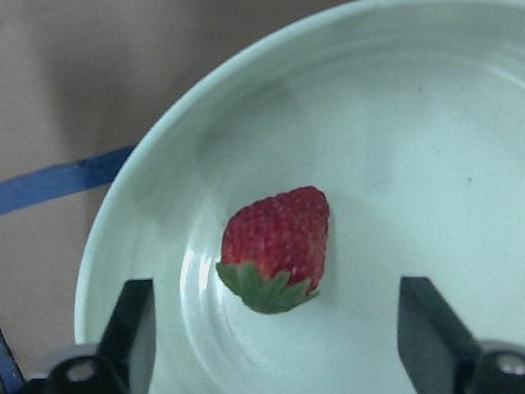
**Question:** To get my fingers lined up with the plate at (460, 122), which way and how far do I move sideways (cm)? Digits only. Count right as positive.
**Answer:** +6

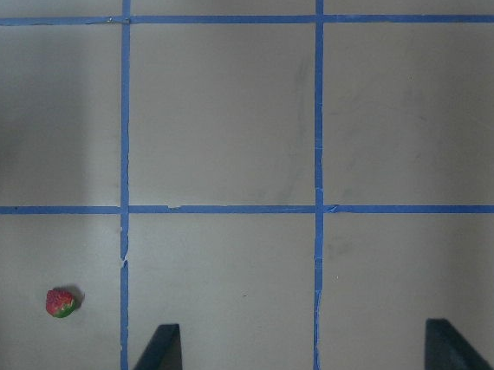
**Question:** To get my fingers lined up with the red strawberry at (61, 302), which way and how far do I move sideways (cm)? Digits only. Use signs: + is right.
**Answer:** -27

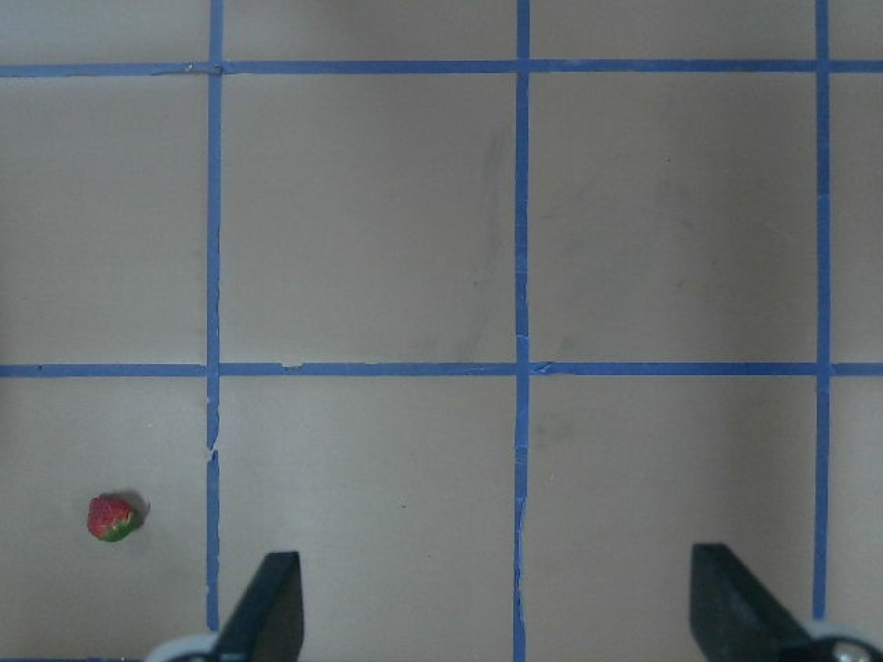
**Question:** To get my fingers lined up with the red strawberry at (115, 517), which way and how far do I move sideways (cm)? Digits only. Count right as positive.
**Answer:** -27

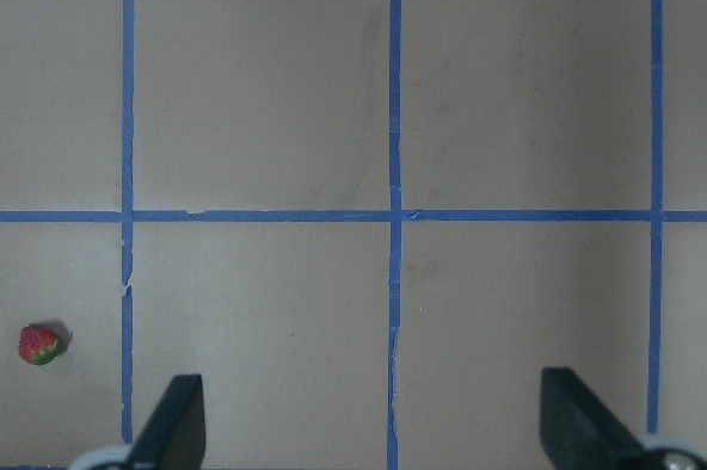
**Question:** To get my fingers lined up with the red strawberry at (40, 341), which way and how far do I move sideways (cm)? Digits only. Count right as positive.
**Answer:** -27

